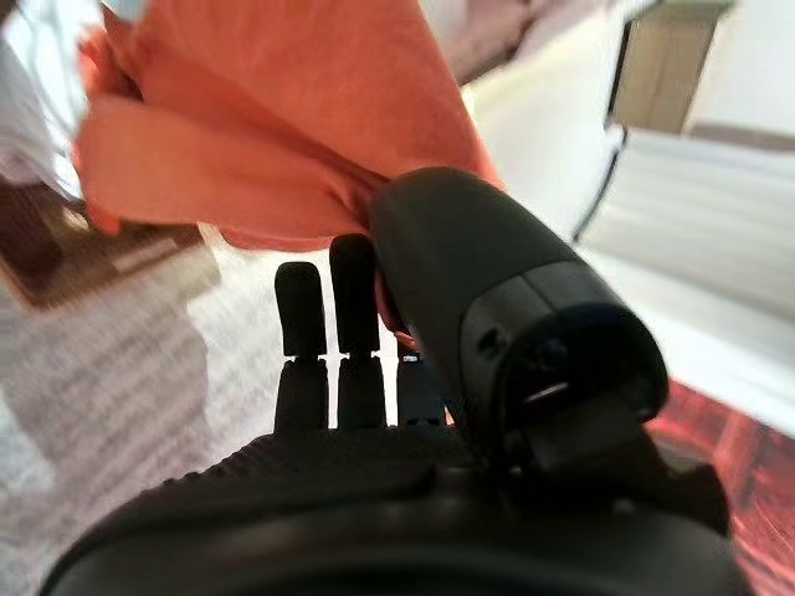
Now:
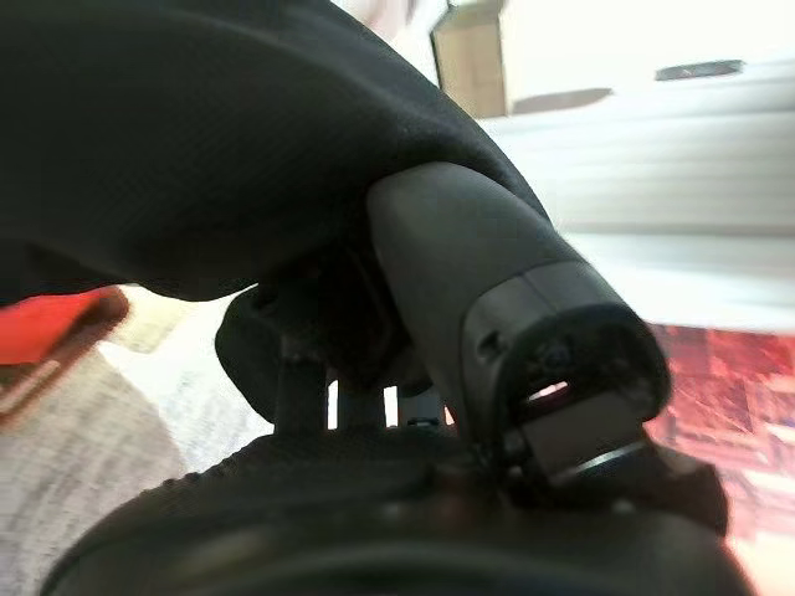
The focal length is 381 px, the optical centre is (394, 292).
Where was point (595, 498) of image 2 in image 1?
on the gripper
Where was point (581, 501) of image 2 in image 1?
on the gripper
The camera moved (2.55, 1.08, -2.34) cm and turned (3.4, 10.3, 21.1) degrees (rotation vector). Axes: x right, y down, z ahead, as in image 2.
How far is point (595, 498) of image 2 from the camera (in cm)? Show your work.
In image 1: it moves with the camera, so can't triangulate
Estimated depth ≈ 5.0 cm
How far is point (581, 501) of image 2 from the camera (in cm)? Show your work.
In image 1: it moves with the camera, so can't triangulate
Estimated depth ≈ 5.0 cm
